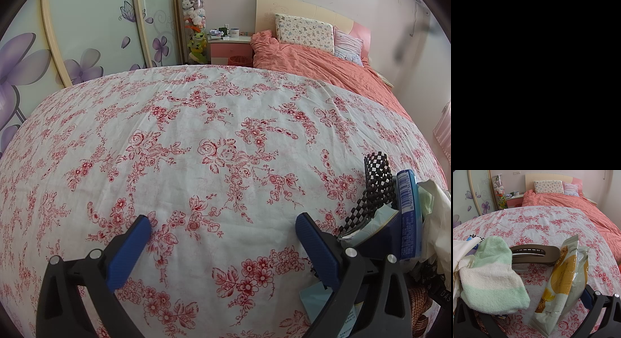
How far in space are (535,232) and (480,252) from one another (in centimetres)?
12.2

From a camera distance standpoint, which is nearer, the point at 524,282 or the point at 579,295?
the point at 579,295

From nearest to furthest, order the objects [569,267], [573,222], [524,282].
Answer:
[569,267], [524,282], [573,222]

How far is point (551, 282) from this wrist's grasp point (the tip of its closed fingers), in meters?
0.036

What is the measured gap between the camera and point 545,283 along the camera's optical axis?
108 millimetres

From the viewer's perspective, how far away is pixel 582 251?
0.326 ft

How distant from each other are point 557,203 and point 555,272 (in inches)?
46.51

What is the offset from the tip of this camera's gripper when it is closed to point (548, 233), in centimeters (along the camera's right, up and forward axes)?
(2.0, 8.2, 4.1)

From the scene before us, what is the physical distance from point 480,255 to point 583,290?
133 mm

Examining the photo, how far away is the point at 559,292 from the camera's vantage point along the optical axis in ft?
0.239

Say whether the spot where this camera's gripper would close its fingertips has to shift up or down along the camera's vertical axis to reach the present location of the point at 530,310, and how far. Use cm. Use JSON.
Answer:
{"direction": "down", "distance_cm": 3.8}

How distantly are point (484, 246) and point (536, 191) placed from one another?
1.800 m

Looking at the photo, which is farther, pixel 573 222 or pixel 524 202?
pixel 524 202

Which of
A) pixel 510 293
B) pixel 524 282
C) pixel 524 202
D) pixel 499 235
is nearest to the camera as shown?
pixel 510 293

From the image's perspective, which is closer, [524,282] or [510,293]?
[510,293]

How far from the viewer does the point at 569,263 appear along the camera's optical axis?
0.088 m

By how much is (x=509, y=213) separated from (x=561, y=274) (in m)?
0.265

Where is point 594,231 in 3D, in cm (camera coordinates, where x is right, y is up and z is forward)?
(16.3, 6.4, 17.8)

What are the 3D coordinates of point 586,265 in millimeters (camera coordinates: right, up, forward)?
(63, -14, 87)

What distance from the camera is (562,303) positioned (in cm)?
6.3

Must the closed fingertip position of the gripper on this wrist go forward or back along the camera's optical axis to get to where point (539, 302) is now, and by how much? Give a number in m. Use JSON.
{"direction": "back", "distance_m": 0.039}

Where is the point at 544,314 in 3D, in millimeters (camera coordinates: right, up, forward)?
(7, -64, 66)

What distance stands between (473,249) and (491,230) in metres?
0.107

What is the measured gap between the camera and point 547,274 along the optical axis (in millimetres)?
117

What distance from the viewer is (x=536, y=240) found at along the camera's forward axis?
15.9 cm

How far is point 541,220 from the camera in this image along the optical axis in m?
0.205

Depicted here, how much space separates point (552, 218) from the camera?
0.690ft
